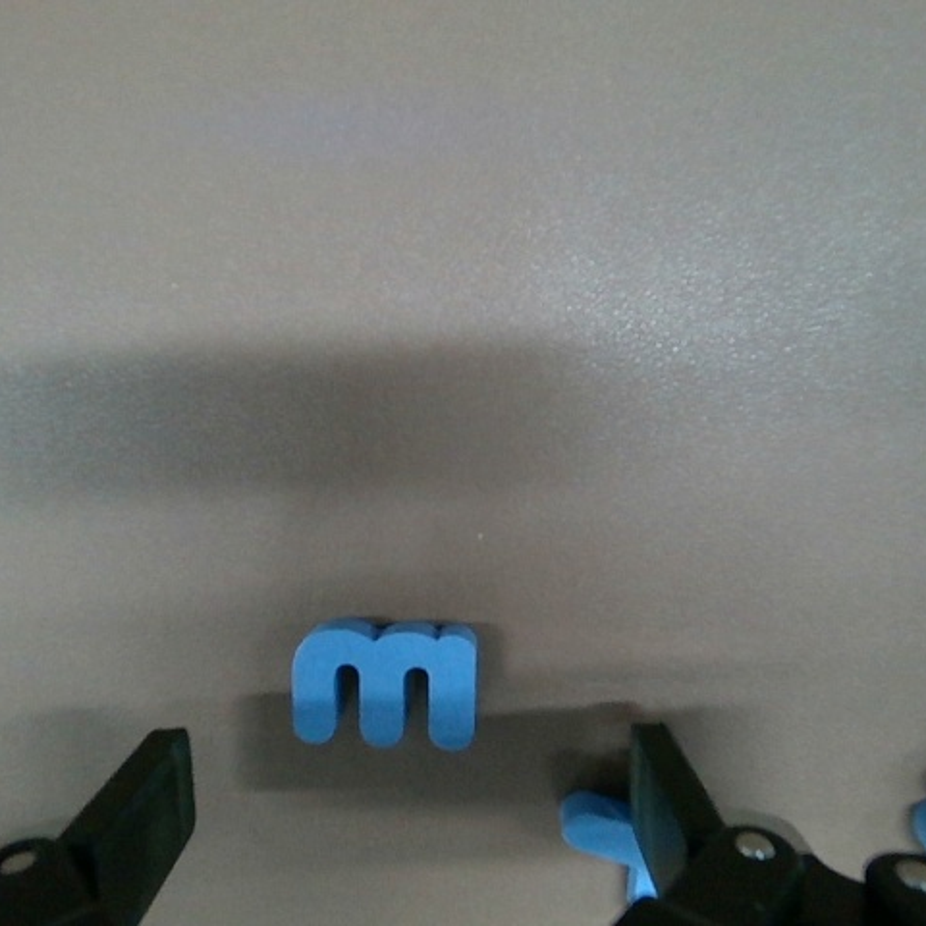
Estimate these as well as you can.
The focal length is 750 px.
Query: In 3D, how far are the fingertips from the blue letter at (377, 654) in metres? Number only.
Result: 0.029
